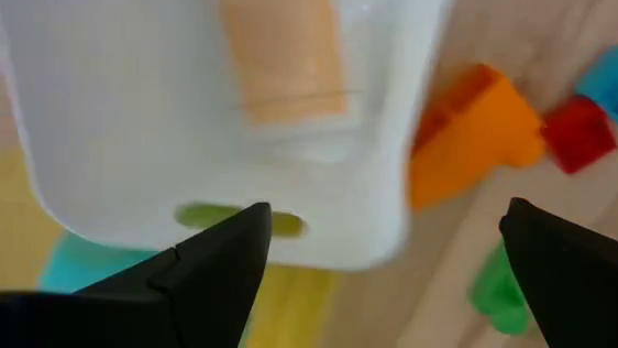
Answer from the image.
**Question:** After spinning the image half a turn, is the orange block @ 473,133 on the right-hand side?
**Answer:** no

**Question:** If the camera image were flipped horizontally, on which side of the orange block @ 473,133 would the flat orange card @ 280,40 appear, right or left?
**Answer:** right

